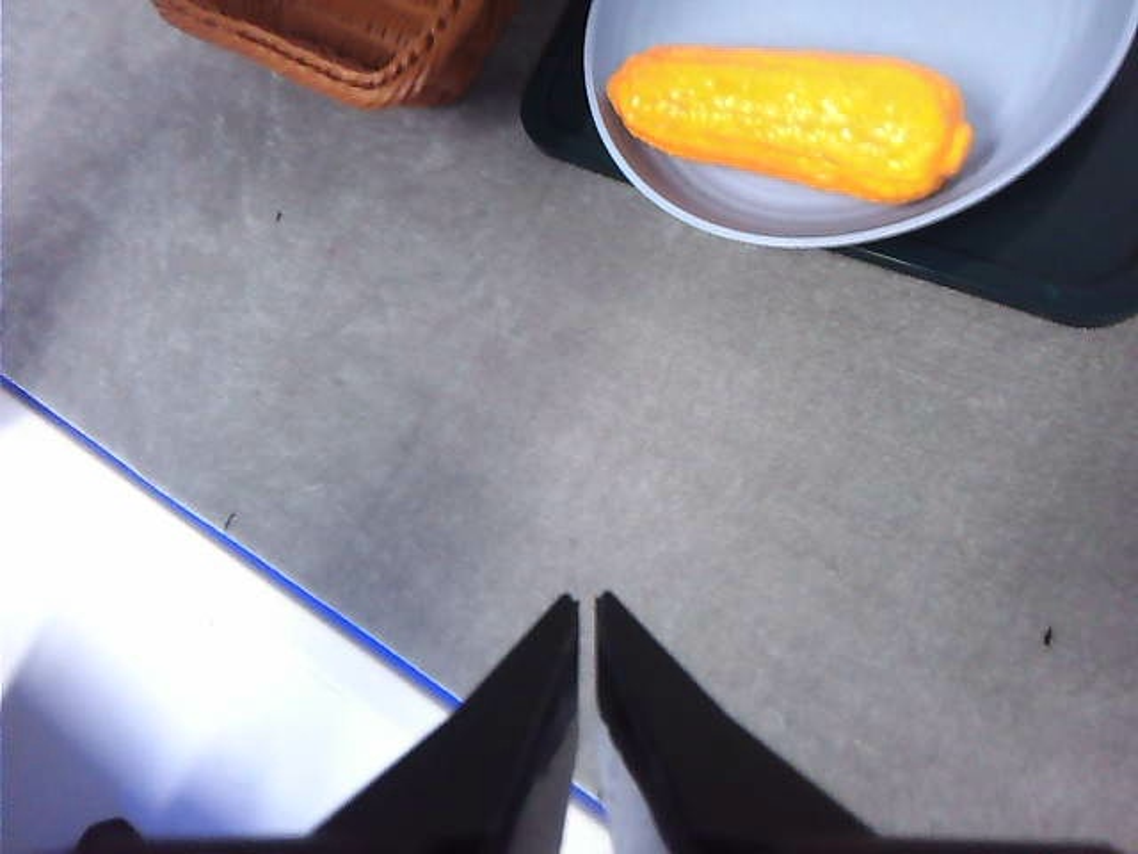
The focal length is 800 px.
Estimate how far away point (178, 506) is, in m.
0.405
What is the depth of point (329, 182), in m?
0.416
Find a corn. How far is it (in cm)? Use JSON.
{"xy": [792, 121], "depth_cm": 28.2}
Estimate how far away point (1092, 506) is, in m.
0.264
